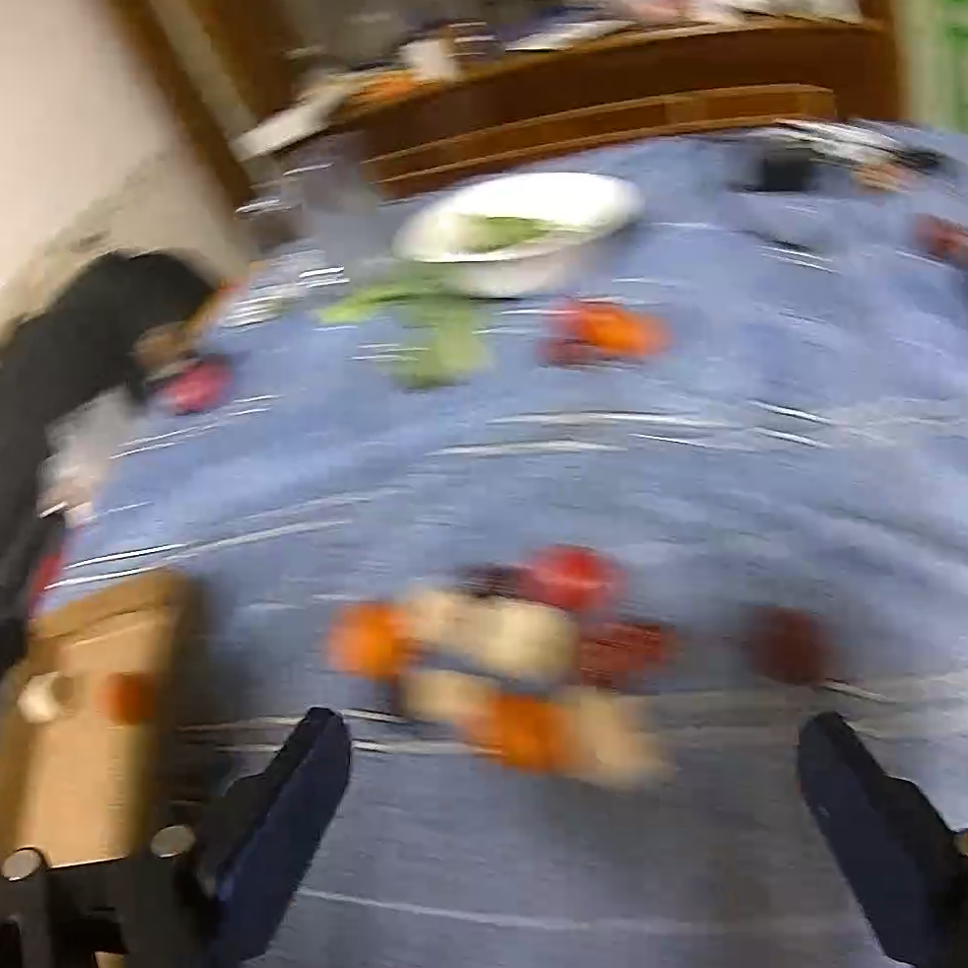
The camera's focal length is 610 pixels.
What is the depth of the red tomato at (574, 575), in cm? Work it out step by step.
Real span ≈ 2.7 cm
Endpoints: (564, 609), (583, 548)
Apparent span = √((583 − 564)² + (609 − 548)²) = 64 px
Distance from the camera = focal length × real span ÷ apparent span = 610 × 2.7 ÷ 64 = 25.7 cm
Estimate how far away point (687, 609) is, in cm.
25.0
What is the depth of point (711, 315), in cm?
32.9
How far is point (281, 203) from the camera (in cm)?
40.4
